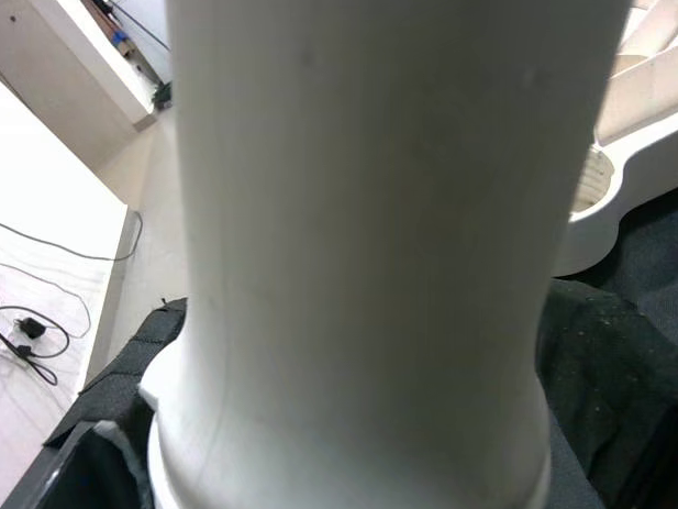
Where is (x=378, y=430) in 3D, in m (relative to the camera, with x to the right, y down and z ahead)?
(0.005, 0.024, 0.060)

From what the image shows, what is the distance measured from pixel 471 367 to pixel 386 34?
1.75 inches

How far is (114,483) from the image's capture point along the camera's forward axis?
0.211 ft

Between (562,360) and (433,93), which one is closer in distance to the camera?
(433,93)

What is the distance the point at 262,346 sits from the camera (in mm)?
61

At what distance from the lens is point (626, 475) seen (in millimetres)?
65

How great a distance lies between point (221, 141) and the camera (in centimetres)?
6.1

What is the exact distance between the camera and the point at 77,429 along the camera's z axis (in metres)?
0.062

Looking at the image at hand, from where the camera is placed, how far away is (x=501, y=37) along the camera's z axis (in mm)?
54

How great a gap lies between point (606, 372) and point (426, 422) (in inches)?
1.27

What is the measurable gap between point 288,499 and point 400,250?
37 mm

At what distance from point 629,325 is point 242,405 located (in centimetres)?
6.1

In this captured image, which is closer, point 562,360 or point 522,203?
point 522,203

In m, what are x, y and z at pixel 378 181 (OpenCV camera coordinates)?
(0.005, -0.009, 0.056)

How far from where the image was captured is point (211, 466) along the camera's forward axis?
0.207ft

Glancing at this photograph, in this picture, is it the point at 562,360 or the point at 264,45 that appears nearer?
the point at 264,45

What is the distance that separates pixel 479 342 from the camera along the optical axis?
60 millimetres

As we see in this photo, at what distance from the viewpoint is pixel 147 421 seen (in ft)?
0.224

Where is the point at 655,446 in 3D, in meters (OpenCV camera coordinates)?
(0.044, 0.027, 0.061)
